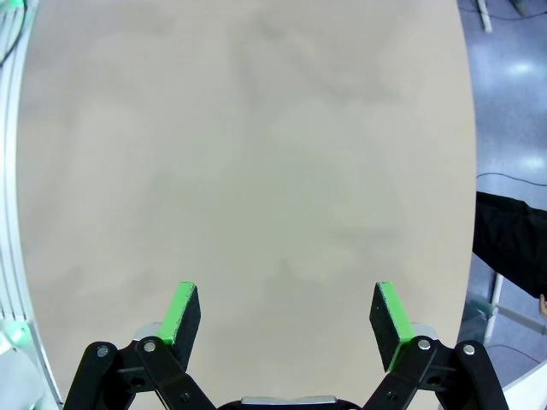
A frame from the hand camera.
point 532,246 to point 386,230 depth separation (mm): 330
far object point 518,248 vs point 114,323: point 518,248
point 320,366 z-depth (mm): 359
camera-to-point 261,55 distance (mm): 308
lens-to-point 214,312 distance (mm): 328
